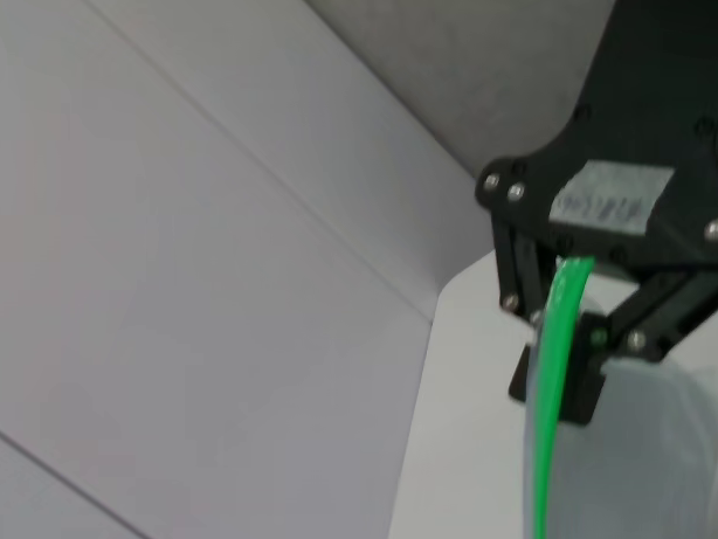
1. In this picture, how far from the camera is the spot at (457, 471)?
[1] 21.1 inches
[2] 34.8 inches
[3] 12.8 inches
[1]
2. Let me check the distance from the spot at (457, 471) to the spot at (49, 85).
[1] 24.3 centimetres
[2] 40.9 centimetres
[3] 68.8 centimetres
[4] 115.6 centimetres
[2]
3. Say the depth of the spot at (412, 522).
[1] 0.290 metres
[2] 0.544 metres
[2]
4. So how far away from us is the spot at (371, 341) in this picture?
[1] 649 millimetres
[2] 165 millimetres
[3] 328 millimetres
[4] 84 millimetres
[1]
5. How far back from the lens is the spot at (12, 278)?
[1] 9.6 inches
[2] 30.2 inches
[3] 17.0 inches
[3]
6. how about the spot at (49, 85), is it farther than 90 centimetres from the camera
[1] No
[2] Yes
[1]
